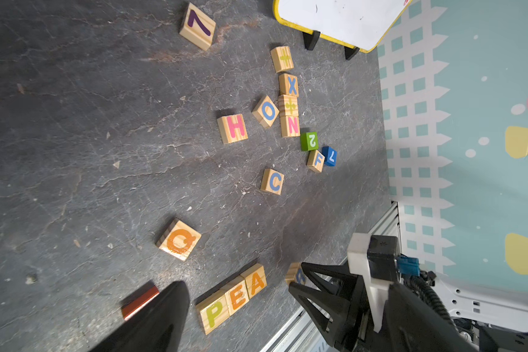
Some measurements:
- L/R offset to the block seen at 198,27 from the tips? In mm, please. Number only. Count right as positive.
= -94
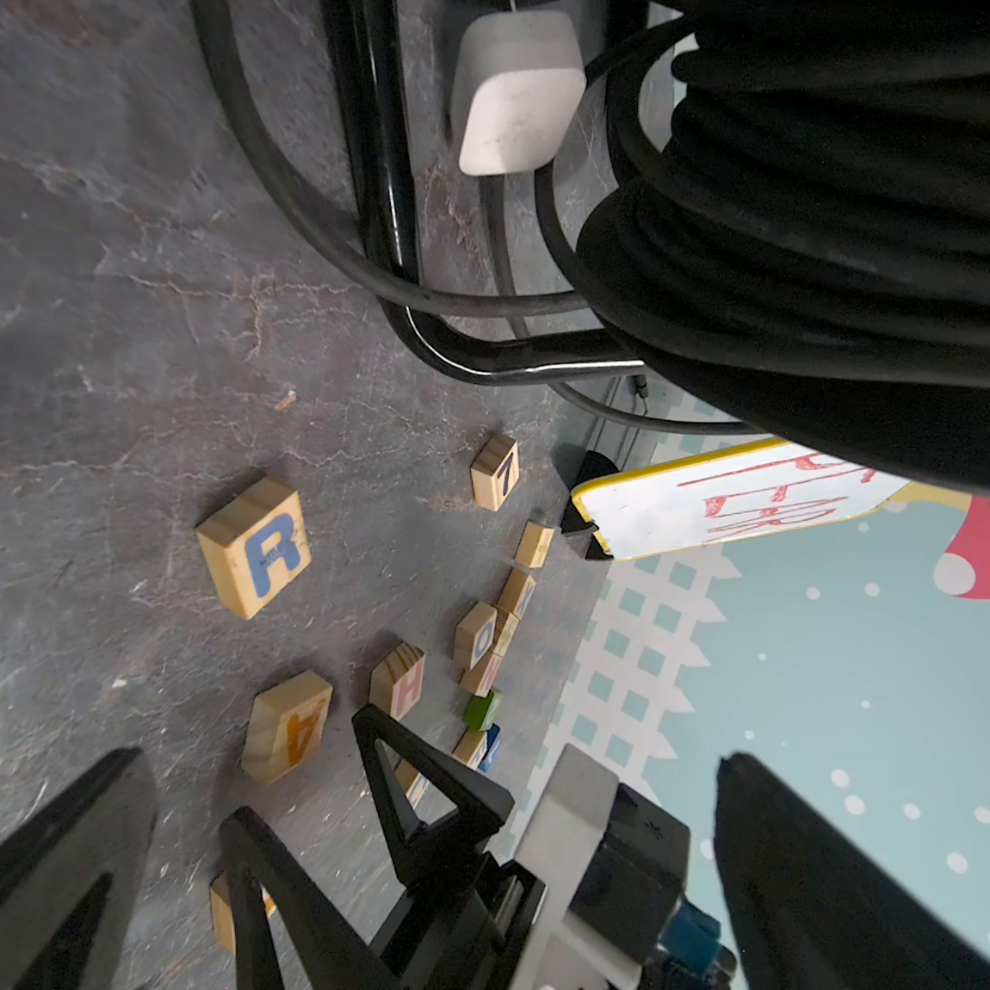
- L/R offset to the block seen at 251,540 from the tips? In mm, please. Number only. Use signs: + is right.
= -52
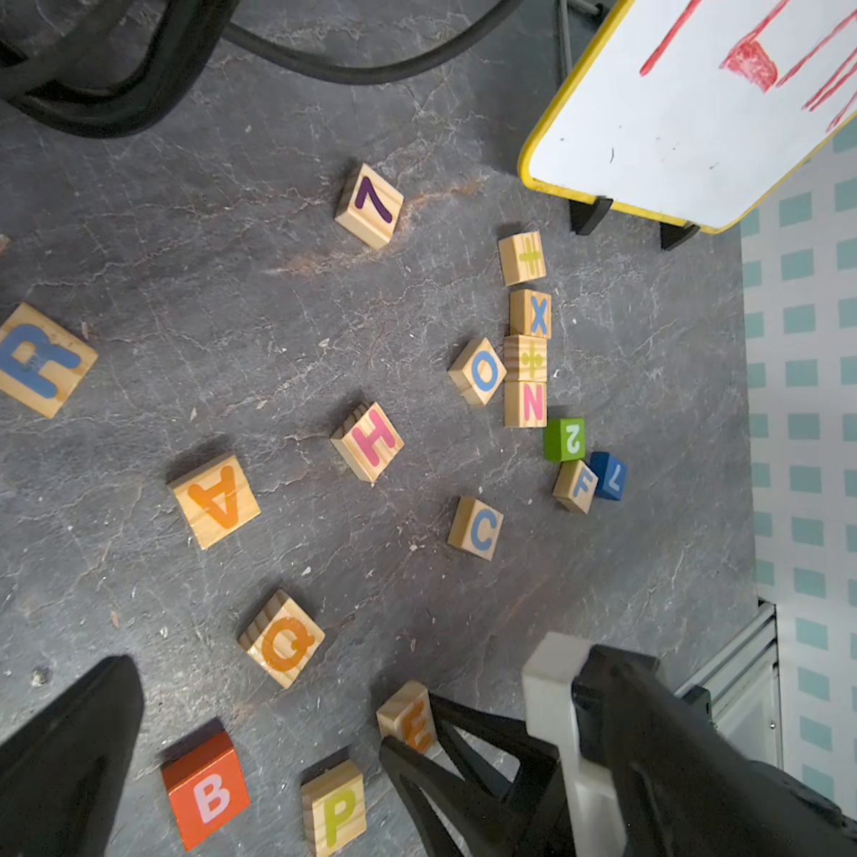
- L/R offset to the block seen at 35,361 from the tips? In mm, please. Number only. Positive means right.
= -122
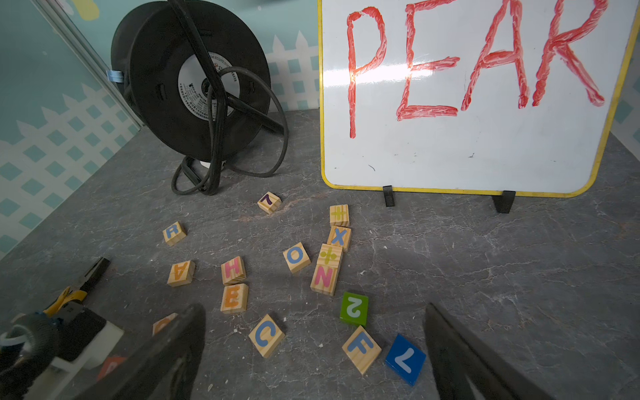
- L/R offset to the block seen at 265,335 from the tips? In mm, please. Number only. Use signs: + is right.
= -59
